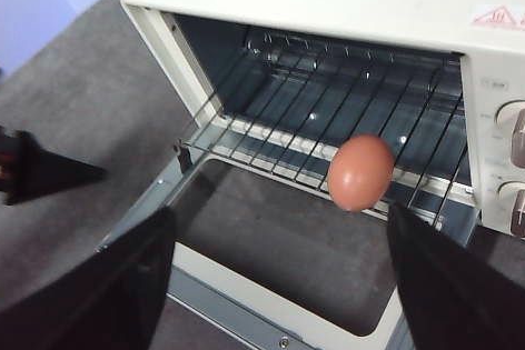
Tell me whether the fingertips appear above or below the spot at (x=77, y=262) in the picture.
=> above
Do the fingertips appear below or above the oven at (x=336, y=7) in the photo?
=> below
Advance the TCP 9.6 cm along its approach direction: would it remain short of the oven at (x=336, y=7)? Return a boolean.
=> true
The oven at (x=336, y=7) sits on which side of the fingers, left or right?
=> right
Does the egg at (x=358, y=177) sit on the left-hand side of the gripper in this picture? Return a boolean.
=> false
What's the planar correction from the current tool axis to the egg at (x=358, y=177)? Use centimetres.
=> right: 5.7 cm, down: 11.3 cm
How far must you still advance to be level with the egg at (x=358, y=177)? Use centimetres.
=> 21.7 cm
